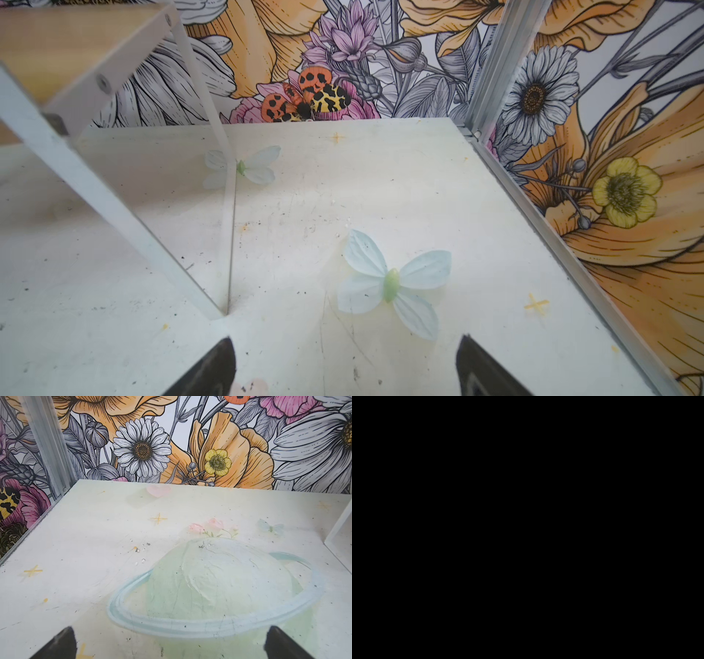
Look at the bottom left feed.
the ringed planet near 216,596 camera depth: 234 mm
the ringed planet near 216,596 to the surface at 68,619 dist: 168 mm
depth of the surface at 240,513: 361 mm
measured distance the surface at 240,513 to the surface at 277,579: 138 mm
